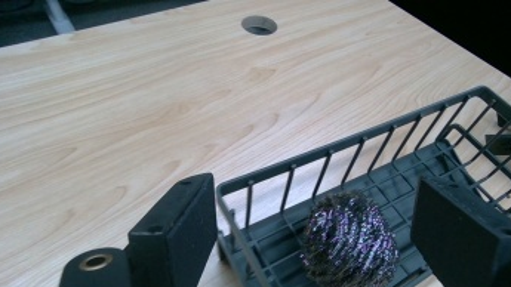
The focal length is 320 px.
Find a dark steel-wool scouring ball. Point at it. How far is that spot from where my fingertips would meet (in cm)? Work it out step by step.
Where the fingertips would meet: at (311, 199), depth ≈ 11.4 cm
Dark steel-wool scouring ball: at (350, 256), depth ≈ 16.9 cm
Ahead = object depth - fingertip depth = 16.9 - 11.4 = 5.5 cm
Right of the fingertips ≈ 2.5 cm
Down from the fingertips ≈ 3.4 cm
Straight-line distance = √(ahead² + right² + down²) = √(5.5² + 2.5² + 3.4²) = 6.9 cm
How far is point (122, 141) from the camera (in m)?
0.298
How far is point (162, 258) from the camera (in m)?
0.068
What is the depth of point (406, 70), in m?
0.432
